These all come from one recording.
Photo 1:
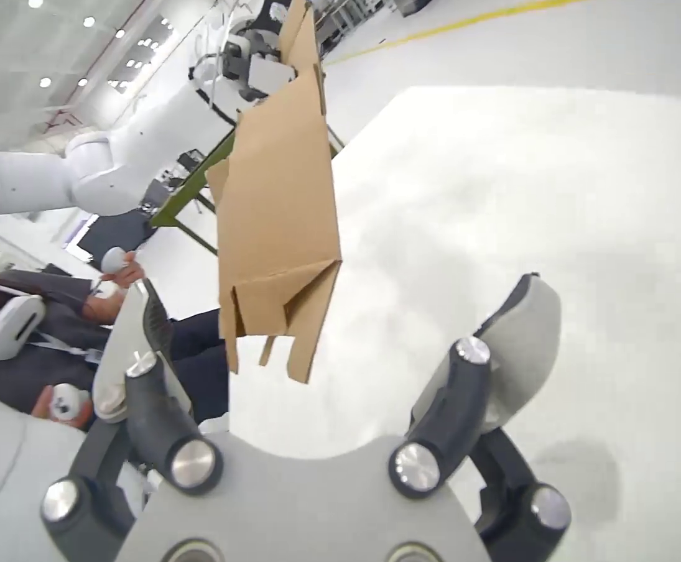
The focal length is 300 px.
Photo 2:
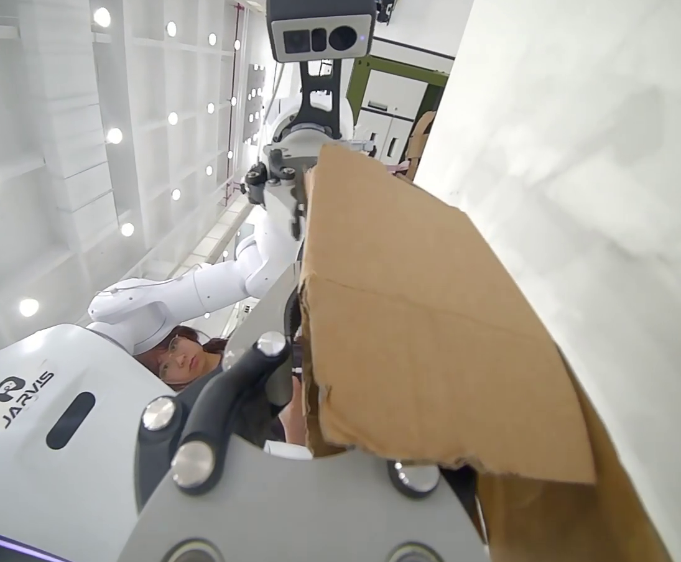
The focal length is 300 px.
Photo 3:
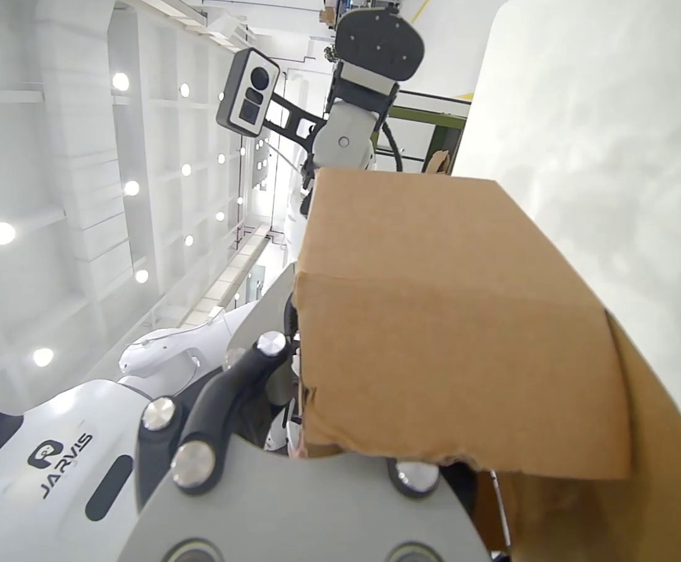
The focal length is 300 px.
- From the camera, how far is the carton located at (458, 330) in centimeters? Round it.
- Looks like 7 cm.
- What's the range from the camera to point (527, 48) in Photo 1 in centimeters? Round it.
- Close to 153 cm.
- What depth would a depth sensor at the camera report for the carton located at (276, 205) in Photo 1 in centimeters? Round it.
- Its depth is about 16 cm.
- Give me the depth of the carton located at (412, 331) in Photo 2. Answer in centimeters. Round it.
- I'd say 8 cm.
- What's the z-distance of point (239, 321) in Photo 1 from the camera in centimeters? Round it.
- 18 cm, roughly.
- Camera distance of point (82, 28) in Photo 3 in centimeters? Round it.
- It's about 296 cm away.
